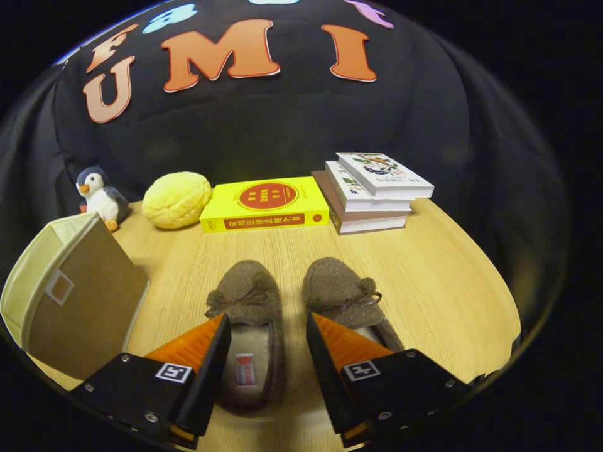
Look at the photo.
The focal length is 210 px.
- Depth of the spot at 364,235 from the viewer?
- 0.396 m
- Depth of the yellow book at 267,204 from the viewer?
- 0.417 m
- Depth of the yellow round cushion at 176,199 from the viewer?
- 0.348 m
